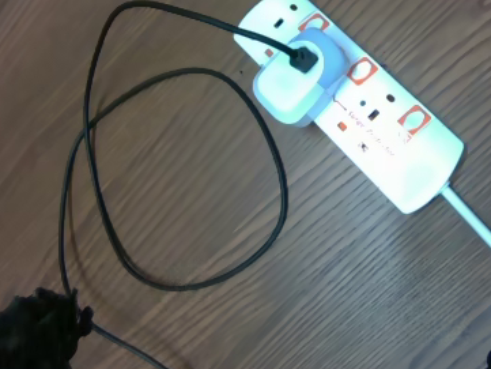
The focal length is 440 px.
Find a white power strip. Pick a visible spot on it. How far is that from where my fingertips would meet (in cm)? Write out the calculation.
Where the fingertips would meet: at (292, 315), depth ≈ 9.5 cm
White power strip: at (371, 116), depth ≈ 32.3 cm
Ahead = object depth − fingertip depth = 32.3 − 9.5 = 22.8 cm
Right of the fingertips ≈ 5.7 cm
Down from the fingertips ≈ -6.1 cm
Total distance = √(ahead² + right² + down²) = √(22.8² + 5.7² + (-6.1)²) = 24.3 cm
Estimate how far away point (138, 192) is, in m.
0.417
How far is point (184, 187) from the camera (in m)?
0.401
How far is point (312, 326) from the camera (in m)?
0.354
